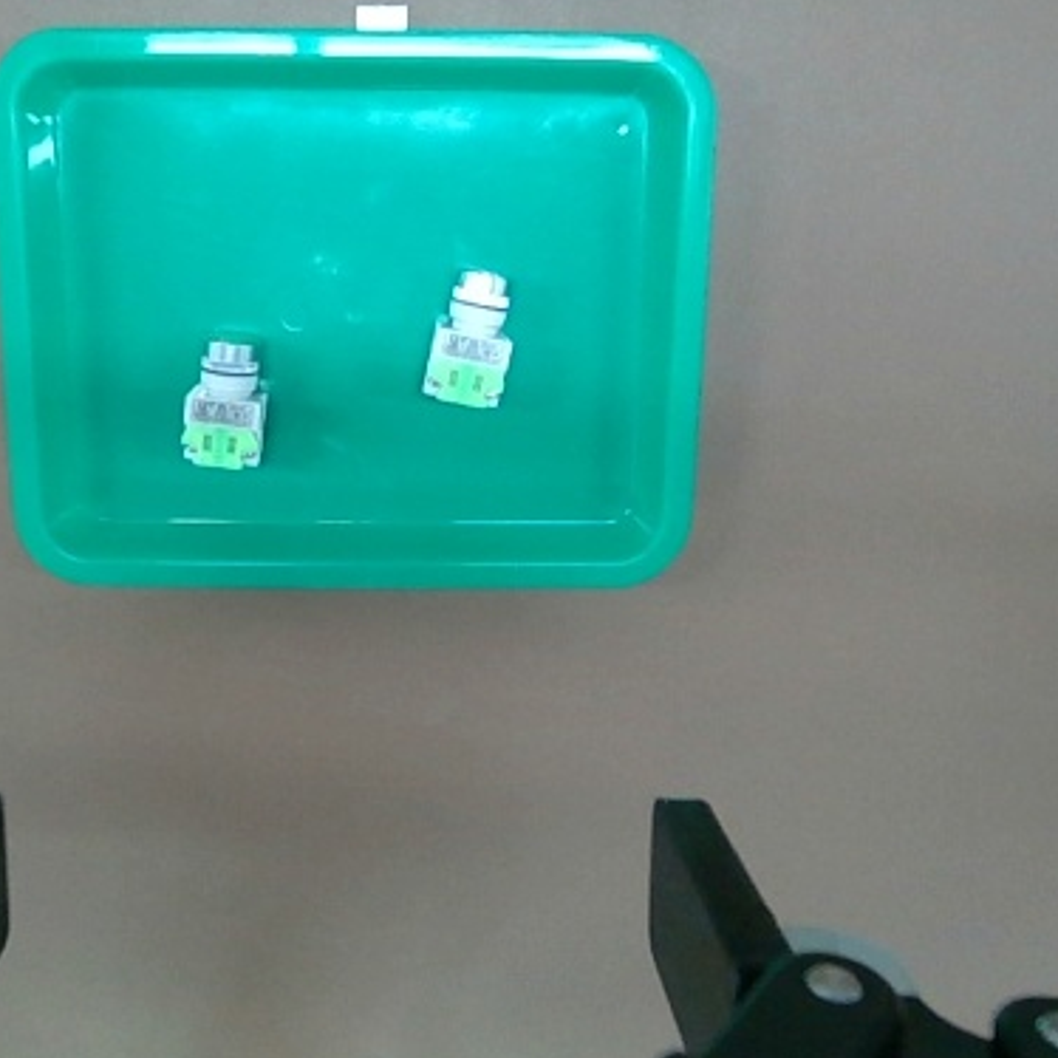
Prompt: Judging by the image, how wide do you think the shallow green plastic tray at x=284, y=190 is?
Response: 33.0 centimetres.

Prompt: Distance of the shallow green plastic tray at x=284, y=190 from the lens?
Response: 53.2 centimetres.

